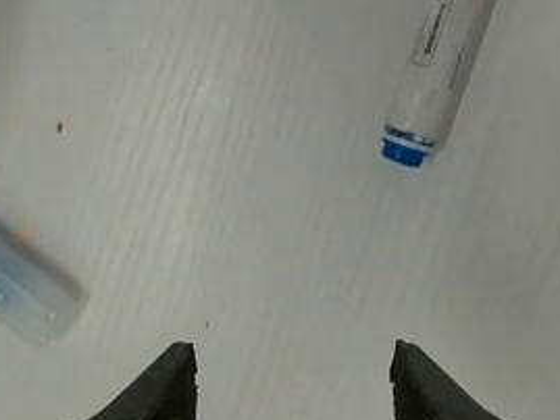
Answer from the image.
Operator: In this picture, how far from the camera is the surface at [267, 331]?
Robot: 272 mm
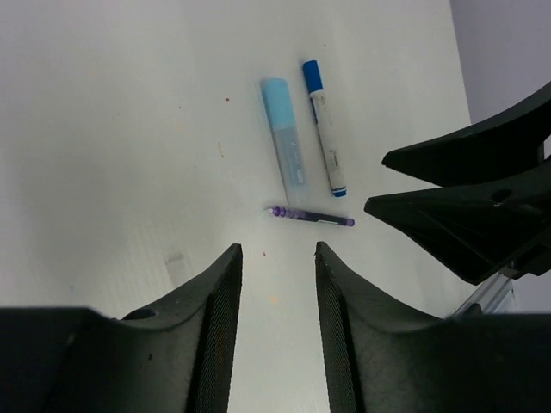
Operator: In this picture, how far from the camera is the surface at [411, 205]?
Robot: 196 mm
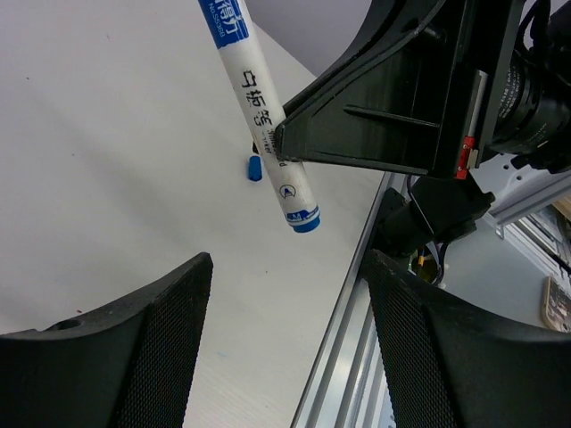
Operator: In this picture, how far from the camera is the surface at [122, 55]?
Robot: 431 mm
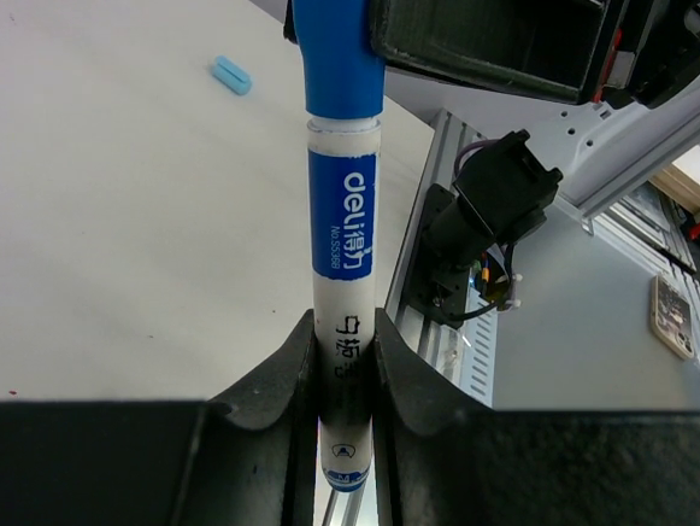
Operator: In this picture, how far from the camera is the surface at [168, 127]?
Robot: 438 mm
